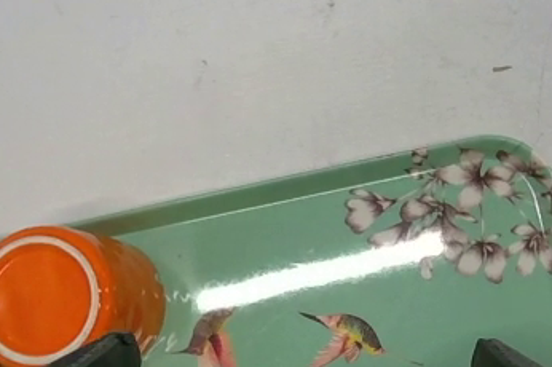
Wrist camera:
Q1. In the frame, are the jaws right or left of the green tray at pixel (273, 251)?
A1. right

Q2. Determine whether a 50 centimetres forward translation of the gripper moves the fingertips beyond the point level with the green tray at pixel (273, 251). Yes or no?
A2. yes

